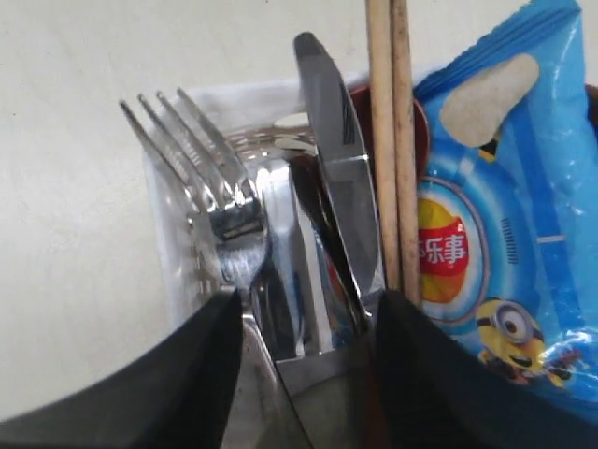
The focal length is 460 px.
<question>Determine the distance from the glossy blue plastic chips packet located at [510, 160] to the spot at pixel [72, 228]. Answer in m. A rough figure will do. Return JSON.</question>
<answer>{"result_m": 0.18}</answer>
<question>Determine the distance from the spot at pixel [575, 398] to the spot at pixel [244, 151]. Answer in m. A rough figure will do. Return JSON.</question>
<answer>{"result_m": 0.13}</answer>
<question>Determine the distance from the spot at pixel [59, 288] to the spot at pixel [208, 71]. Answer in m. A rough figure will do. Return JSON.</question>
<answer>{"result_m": 0.12}</answer>
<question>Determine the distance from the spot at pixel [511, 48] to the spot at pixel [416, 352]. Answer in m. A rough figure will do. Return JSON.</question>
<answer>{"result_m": 0.10}</answer>
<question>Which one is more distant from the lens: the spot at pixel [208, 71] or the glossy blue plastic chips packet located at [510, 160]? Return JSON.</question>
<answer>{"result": "spot at pixel [208, 71]"}</answer>
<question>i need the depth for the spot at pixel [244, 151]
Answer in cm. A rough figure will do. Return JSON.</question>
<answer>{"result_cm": 17}</answer>
